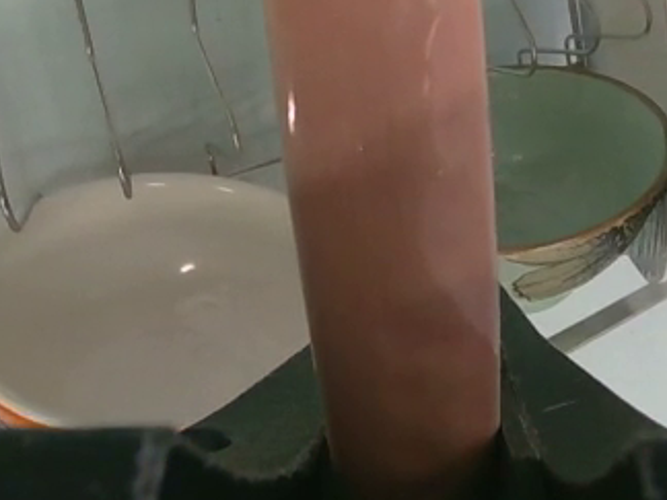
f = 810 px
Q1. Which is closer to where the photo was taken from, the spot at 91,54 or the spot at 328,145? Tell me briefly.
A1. The spot at 328,145 is closer to the camera.

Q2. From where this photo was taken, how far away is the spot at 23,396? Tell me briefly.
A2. It's about 223 mm away.

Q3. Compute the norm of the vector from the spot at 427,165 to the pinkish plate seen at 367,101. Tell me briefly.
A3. Somewhere around 7 mm.

